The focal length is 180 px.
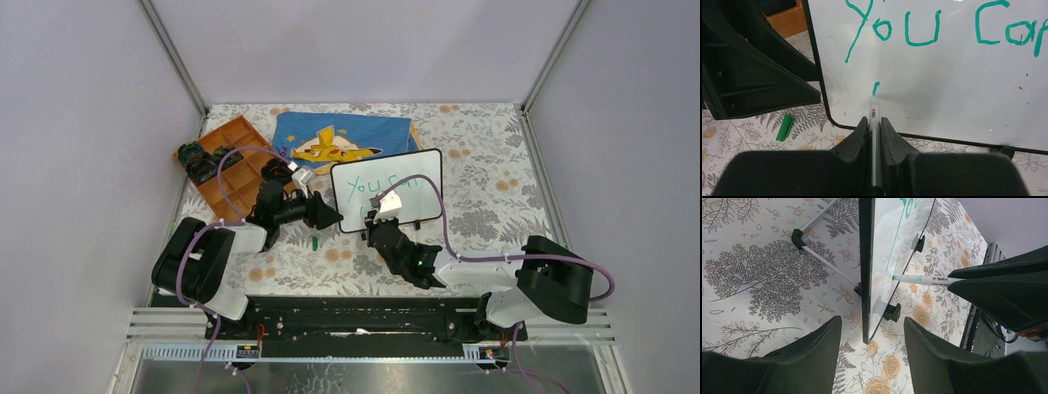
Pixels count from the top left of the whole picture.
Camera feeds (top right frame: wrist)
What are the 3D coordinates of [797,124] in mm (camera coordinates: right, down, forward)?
(-124, 37, 275)

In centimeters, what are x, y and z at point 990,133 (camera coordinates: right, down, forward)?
(13.1, 3.9, 20.0)

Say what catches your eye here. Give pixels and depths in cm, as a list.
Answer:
- green marker (873,112): 16.2 cm
- short green stroke (875,86): 19.8 cm

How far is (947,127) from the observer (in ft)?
0.683

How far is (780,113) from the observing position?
284 millimetres

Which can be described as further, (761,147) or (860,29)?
(761,147)

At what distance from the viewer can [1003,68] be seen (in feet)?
0.525

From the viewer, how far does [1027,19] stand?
0.137 metres

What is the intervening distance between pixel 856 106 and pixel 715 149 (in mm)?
243

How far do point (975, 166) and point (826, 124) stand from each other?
0.845ft

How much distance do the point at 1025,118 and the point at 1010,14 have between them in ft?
0.361

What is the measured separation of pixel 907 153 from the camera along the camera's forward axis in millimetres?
76

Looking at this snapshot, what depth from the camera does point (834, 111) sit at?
0.229 meters

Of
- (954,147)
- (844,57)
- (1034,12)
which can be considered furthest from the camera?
(954,147)

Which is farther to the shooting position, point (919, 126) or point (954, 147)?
point (954, 147)

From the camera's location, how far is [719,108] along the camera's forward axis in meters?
0.143

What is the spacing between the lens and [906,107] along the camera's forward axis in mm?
205

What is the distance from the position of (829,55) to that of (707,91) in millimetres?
104
